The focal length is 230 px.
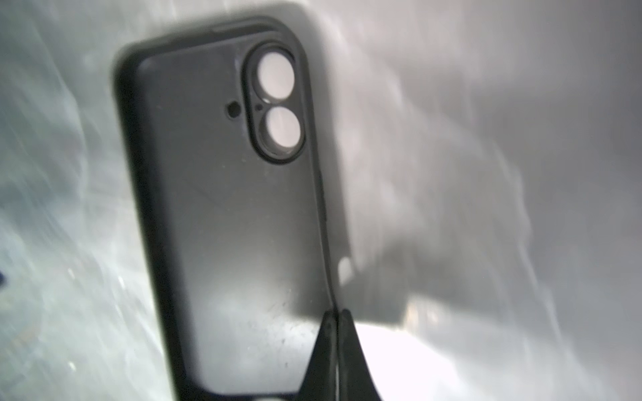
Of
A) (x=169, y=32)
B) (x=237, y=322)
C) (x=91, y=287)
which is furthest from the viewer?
(x=91, y=287)

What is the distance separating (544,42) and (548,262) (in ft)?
0.229

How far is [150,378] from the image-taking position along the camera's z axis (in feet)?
0.467

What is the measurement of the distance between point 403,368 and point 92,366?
205mm

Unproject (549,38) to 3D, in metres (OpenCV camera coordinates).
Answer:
(0.066, -0.045, 0.069)

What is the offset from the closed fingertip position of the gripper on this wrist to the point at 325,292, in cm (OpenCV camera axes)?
(-0.3, -1.0, 0.5)

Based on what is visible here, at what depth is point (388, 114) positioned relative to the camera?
8.2 cm

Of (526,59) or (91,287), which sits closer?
(526,59)

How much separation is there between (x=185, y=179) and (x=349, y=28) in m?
0.090

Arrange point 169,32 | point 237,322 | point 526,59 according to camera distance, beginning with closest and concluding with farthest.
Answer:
point 526,59
point 169,32
point 237,322

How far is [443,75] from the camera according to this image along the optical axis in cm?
7.7

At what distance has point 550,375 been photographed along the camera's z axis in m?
0.090

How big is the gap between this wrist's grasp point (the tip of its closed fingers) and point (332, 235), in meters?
0.034

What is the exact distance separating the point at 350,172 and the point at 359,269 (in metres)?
0.040

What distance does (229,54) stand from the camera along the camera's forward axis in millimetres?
88

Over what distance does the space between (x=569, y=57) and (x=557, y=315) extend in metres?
0.085

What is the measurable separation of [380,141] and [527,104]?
4.8 cm

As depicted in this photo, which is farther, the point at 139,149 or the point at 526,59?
the point at 139,149

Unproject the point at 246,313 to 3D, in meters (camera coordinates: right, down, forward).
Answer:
(-0.043, 0.055, 0.110)

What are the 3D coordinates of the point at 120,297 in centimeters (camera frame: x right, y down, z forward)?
(-12.7, 5.7, 13.2)

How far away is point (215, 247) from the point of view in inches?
4.14

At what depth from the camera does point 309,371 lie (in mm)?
64

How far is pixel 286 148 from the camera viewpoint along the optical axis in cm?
9.1

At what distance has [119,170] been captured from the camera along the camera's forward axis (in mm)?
112

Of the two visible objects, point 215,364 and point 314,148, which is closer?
point 314,148

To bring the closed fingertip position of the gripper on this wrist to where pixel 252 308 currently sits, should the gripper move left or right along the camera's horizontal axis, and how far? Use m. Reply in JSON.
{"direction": "left", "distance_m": 0.038}

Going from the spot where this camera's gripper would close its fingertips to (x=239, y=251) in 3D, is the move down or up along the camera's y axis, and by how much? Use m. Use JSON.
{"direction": "up", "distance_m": 0.026}
